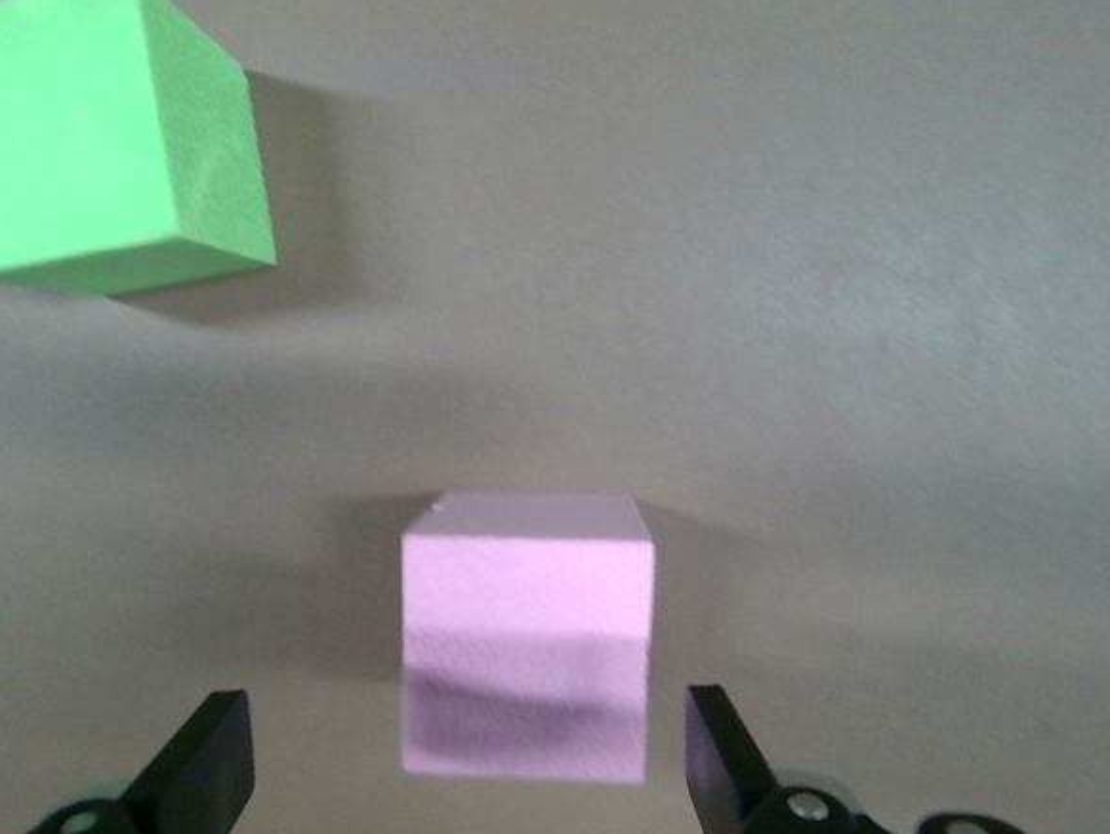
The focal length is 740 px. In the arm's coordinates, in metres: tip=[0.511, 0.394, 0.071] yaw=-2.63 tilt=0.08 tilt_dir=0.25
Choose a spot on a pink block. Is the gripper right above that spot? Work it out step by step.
Pink block: at (527, 634)
Where the gripper would land: (471, 697)
Error right in the image ≈ 0.013 m
Error up in the image ≈ 0.015 m
Image right, in the arm's axes = (cos(yaw), sin(yaw)) = (cos(-2.63), sin(-2.63)) = (-0.872, -0.490)
Image up, in the arm's axes = (-sin(yaw), cos(yaw)) = (0.490, -0.872)
Move = error right * image right + error up * image up = 0.013 * (-0.872, -0.490) + 0.015 * (0.490, -0.872) = (-0.004, -0.019) m
Goal = tip + move = (0.511, 0.394) + (-0.004, -0.019) = (0.507, 0.375) m
Length of the move = sqrt((-0.004)^2 + (-0.019)^2) = 0.019 m
Lined up (within 0.02 m)? 0.019 < 0.02, so yes
